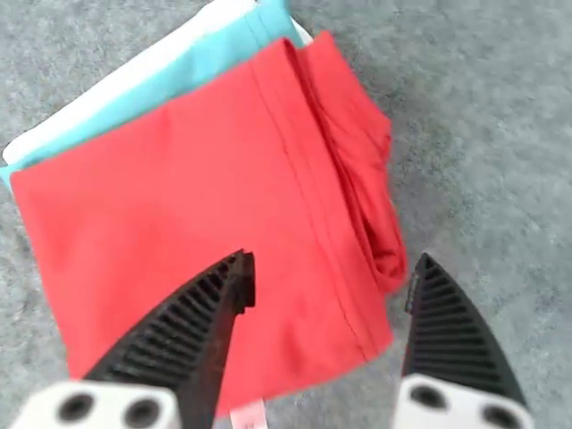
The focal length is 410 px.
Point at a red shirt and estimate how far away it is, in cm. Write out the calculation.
Location: (189, 232)
Opposite edges: (46, 292), (386, 184)
Span in pixels = √((386 − 46)² + (292 − 184)²) = 357 px
Physical span ≈ 17.8 cm
Distance from the camera = focal length × physical span ÷ span in pixels = 410 × 17.8 ÷ 357 = 20.4 cm
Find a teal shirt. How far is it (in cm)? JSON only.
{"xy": [171, 75], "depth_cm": 21.3}
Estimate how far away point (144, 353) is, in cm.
8.8
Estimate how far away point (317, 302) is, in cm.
19.1
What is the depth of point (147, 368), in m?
0.084
